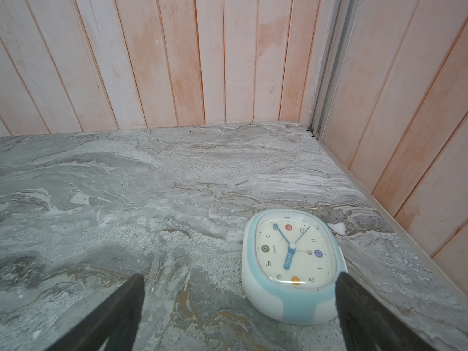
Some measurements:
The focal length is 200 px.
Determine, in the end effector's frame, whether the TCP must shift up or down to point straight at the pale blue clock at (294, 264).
Move down.

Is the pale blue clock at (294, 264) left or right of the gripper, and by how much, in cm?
Best guess: 5.0 cm to the right.

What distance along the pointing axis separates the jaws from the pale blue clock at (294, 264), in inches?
2.3 in more.

